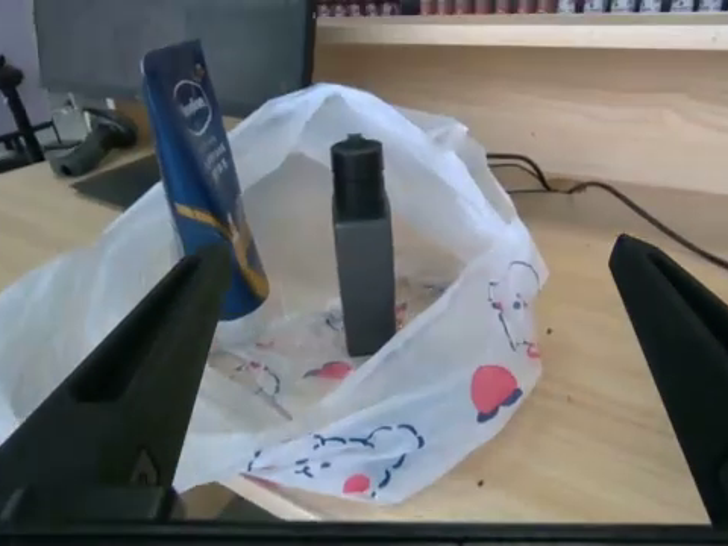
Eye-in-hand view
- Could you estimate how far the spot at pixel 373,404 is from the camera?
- About 26.3 centimeters
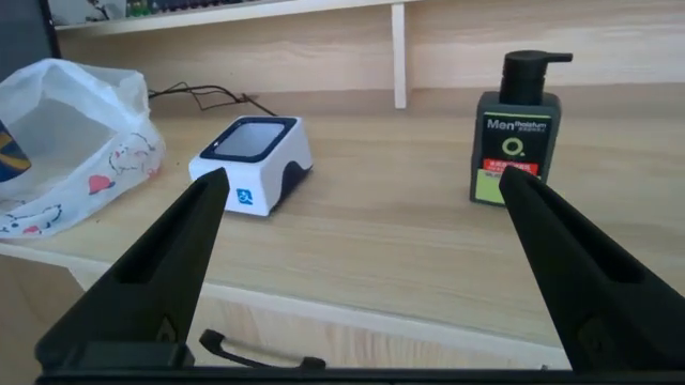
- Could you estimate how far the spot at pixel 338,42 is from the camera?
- About 65.2 centimeters
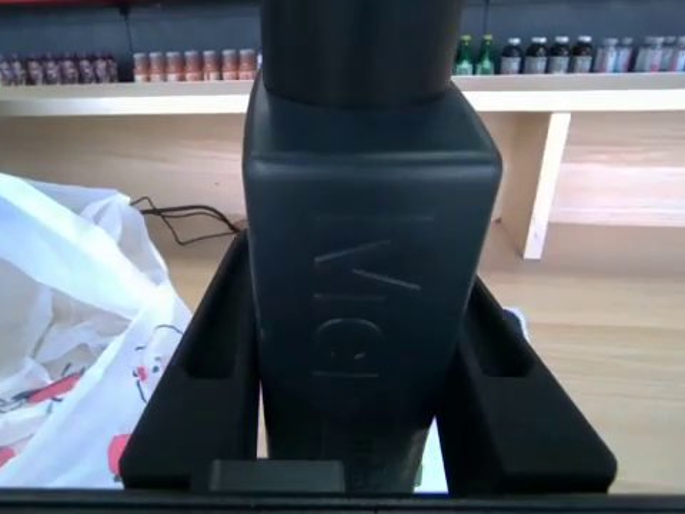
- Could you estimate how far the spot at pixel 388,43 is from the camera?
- About 6.3 centimeters
